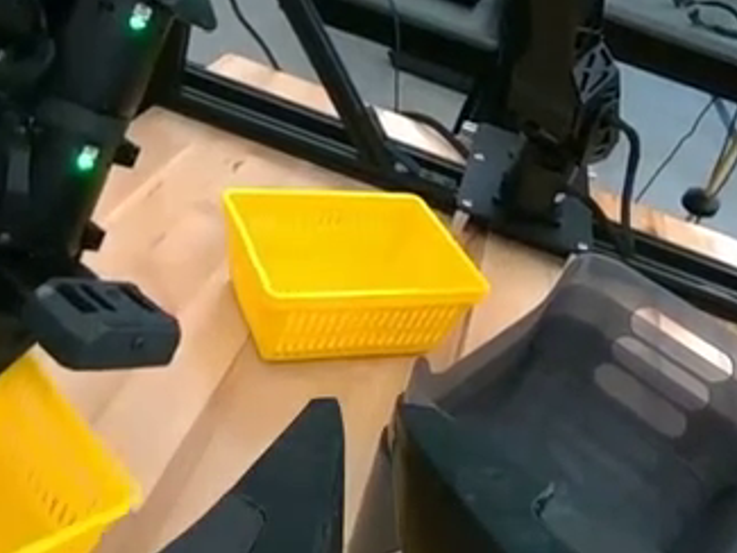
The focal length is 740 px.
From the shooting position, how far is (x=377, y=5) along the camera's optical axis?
3.239 feet

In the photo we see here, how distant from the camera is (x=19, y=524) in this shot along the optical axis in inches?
12.65

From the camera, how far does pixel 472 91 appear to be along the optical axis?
40.09 inches

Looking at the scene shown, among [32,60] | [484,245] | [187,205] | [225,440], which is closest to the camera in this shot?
[32,60]

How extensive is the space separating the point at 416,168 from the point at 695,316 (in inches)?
13.53

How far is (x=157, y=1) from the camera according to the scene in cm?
28.4

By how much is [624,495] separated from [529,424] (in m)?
0.07

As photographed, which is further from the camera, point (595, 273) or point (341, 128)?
point (341, 128)

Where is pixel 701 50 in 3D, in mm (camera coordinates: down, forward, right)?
(-279, 956, 411)

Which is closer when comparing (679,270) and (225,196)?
(225,196)

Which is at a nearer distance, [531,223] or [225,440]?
[225,440]

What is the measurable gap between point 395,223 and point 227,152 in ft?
0.68

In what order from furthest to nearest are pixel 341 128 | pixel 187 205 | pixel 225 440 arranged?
pixel 341 128, pixel 187 205, pixel 225 440

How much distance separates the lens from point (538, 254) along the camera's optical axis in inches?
26.43

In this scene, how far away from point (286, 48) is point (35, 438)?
63.0 centimetres

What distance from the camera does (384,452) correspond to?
1.045ft

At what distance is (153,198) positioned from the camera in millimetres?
580

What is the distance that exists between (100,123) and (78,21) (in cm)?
3.9

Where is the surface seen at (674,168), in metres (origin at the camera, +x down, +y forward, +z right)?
(-0.394, 2.816, 1.118)

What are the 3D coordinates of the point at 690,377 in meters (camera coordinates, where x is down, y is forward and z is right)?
(0.056, 0.420, 0.177)

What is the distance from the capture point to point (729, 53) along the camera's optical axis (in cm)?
94.6

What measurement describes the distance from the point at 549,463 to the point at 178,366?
0.756 feet

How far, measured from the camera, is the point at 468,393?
38.2cm
